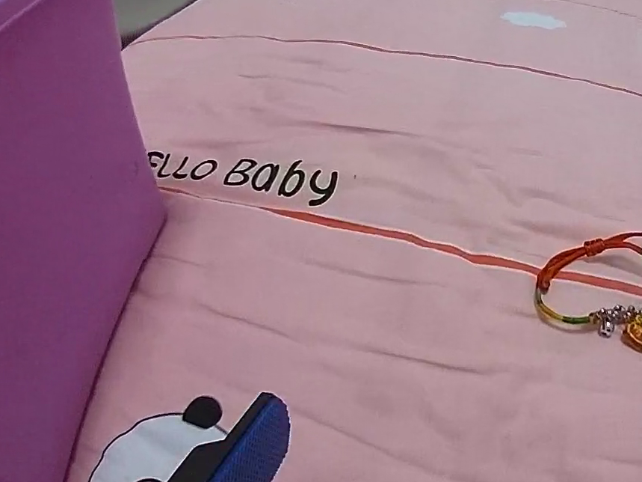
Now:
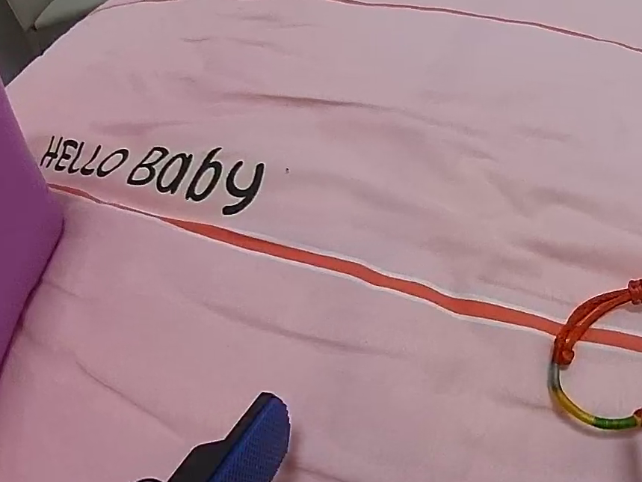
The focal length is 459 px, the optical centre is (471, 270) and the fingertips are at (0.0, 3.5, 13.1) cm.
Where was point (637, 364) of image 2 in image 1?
[590, 291]
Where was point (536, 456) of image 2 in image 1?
[529, 341]
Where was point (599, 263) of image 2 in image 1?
[567, 234]
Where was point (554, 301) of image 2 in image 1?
[537, 256]
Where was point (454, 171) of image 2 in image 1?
[467, 177]
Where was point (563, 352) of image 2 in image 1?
[543, 283]
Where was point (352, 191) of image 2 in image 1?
[400, 190]
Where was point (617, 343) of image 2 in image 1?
[577, 280]
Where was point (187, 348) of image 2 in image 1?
[296, 289]
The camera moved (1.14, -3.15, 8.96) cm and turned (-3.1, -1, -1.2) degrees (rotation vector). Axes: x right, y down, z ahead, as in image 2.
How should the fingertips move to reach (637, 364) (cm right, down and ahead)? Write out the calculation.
In image 1: (590, 291)
Lens distortion: small
Corrected for the turn = (590, 291) rotated by (3.1, 1, 1.2) degrees = (598, 269)
Disparity in y = 269 - 364 = -95 px
Pixels from centre = 269 - 270 = -1 px
Depth = (focal length * move down - pixels from centre * move ahead) / disparity = (459 * (-3.15) - (-1) * 8.96) / (-95) = (-1445.85 - (-8.96)) / (-95) = -1436.89 / (-95) = 15.1 cm
Right of the camera ≈ 5.8 cm
Down from the camera ≈ 3.3 cm
From the fingertips = (right, down, depth) - fingertips = (5.8, 3.3, 15.1) - (0.0, 3.5, 13.1) = (5.8, -0.2, 2.0) cm
Would the fingertips close on that exact spot? no
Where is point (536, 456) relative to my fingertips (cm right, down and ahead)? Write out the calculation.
In image 1: (529, 341)
Lens distortion: too large to triangulate
Depth ≈ 12.5 cm
Right of the camera ≈ 1.9 cm
Down from the camera ≈ 5.4 cm
From the fingertips = (right, down, depth) - fingertips = (1.9, 5.4, 12.5) - (0.0, 3.5, 13.1) = (1.9, 1.9, -0.6) cm
Would the fingertips close on that exact spot? maybe
